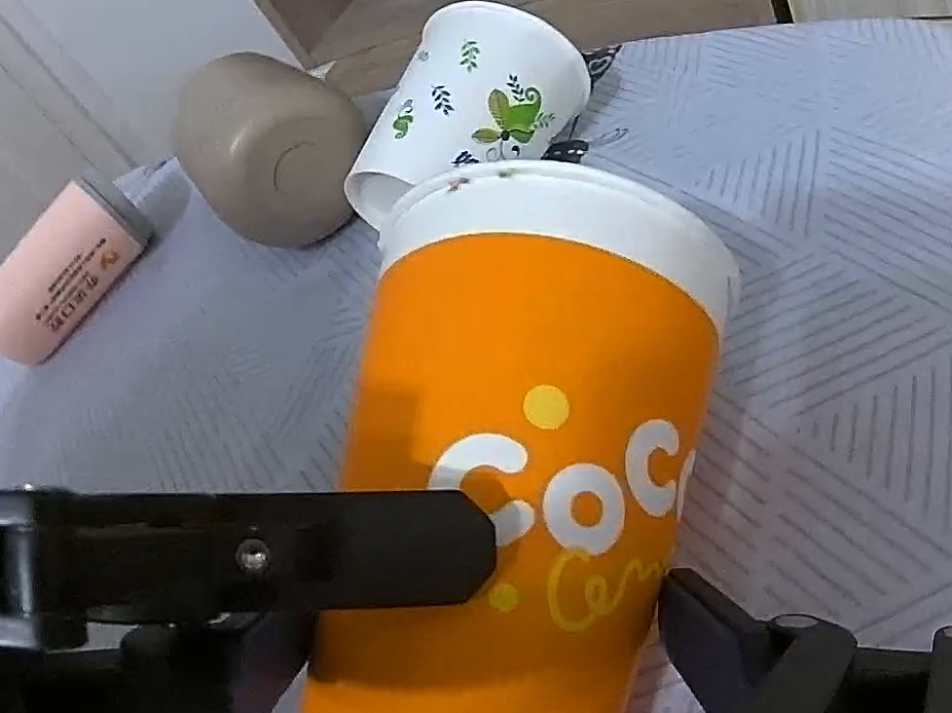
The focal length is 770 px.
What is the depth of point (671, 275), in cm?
13.2
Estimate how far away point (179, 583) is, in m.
0.095
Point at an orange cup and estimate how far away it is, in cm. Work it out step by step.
Pixel: (552, 307)
Endpoints: (343, 474), (674, 529)
Apparent size = sqrt((674 - 343)^2 + (529 - 474)^2) = 336 px
Actual size ≈ 5.9 cm
Distance from the camera = focal length * actual size / apparent size = 770 * 5.9 / 336 = 13.5 cm
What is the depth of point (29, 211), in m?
1.278
